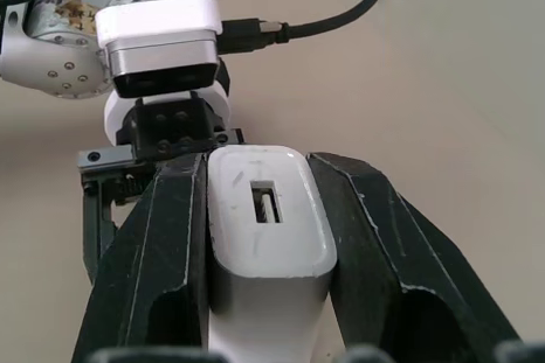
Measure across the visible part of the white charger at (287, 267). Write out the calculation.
Actual size ≈ 2.0 cm
Endpoints: (214, 267), (333, 267)
Size in the image = 333 - 214 = 119 px
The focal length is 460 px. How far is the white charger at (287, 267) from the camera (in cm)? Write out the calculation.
Depth = focal length * actual size / size in the image = 460 * 2.0 / 119 = 7.7 cm
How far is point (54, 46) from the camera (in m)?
0.256
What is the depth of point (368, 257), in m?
0.066
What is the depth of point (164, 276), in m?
0.061
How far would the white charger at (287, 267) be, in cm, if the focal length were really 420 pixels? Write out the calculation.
Depth = focal length * actual size / size in the image = 420 * 2.0 / 119 = 7.1 cm
